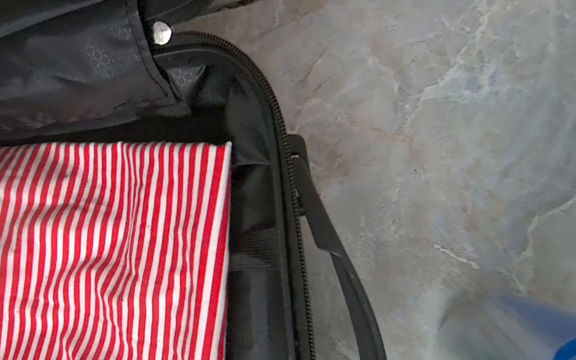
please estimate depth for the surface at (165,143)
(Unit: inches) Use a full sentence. The surface at (165,143) sits 9.7 in from the camera.
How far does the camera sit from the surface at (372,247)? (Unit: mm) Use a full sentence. Seen from the camera, the surface at (372,247) lies at a depth of 291 mm.
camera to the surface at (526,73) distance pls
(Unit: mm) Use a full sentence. In camera coordinates, the surface at (526,73) has a depth of 298 mm.
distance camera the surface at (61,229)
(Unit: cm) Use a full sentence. Along the camera's viewing axis, the surface at (61,229) is 24.7 cm out.
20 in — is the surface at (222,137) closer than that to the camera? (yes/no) Yes.
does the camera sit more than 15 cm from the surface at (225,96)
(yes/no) Yes.
